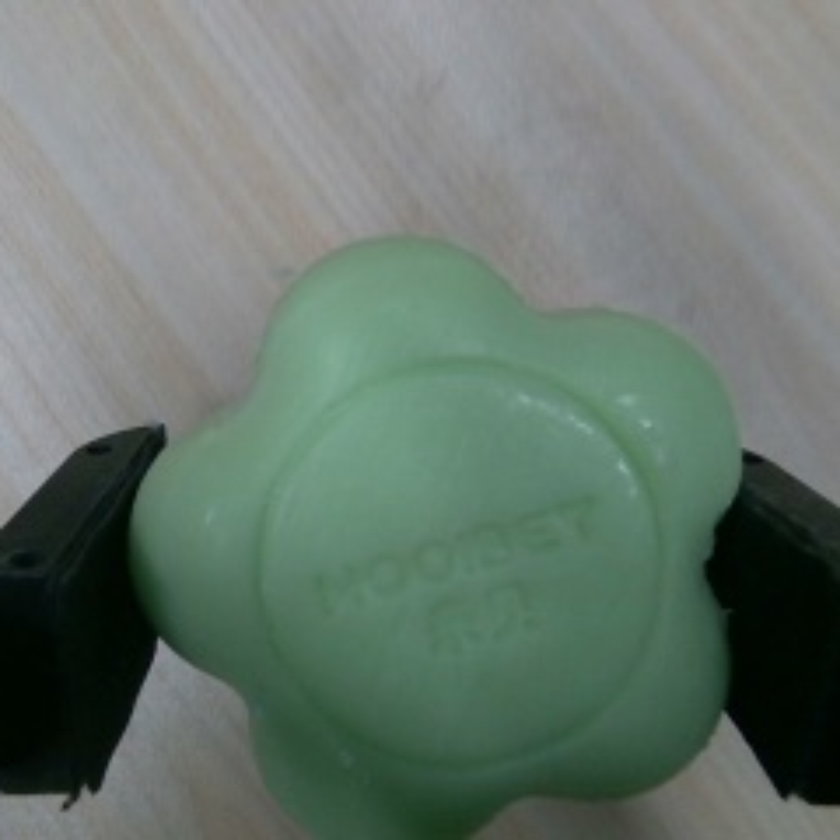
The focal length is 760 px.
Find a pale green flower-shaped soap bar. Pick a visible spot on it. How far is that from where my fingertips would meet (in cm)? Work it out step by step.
Where the fingertips would meet: pixel (395, 463), depth: about 11.2 cm
Pale green flower-shaped soap bar: pixel (421, 533), depth: about 6.8 cm
Forward = object depth - fingertip depth = 6.8 - 11.2 = -4.4 cm
Right of the fingertips: about -0.1 cm
Down from the fingertips: about 0.4 cm
Total distance = sqrt(forward^2 + right^2 + down^2) = sqrt((-4.4)^2 + (-0.1)^2 + 0.4^2) = 4.4 cm
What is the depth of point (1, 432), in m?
0.120
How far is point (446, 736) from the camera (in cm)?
7.0
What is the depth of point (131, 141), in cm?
12.0
